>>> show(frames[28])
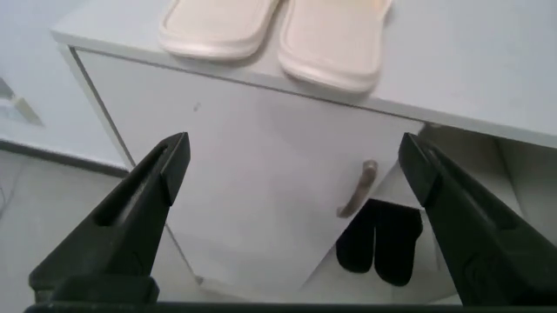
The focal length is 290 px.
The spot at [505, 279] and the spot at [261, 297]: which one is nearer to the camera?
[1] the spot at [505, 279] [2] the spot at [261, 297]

[1] the spot at [505, 279]

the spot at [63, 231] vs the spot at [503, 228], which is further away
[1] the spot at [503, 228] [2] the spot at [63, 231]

[2] the spot at [63, 231]

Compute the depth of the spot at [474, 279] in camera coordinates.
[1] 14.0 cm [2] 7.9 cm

[2] 7.9 cm

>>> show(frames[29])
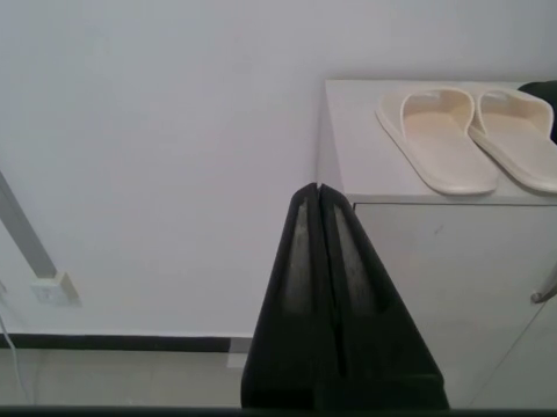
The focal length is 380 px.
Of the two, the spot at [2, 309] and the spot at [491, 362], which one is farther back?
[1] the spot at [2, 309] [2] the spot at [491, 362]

[1] the spot at [2, 309]

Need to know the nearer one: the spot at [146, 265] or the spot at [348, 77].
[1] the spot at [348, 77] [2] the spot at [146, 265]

[1] the spot at [348, 77]

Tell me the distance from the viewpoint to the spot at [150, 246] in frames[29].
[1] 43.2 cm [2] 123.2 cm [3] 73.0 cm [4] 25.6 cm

[3] 73.0 cm

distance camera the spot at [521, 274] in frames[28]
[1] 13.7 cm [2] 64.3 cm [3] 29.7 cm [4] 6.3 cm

[4] 6.3 cm

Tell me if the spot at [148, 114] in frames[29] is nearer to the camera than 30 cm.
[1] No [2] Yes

[1] No

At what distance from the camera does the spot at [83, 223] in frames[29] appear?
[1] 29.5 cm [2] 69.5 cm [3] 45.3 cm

[2] 69.5 cm

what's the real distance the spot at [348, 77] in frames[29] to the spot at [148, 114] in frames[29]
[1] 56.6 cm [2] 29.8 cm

[2] 29.8 cm

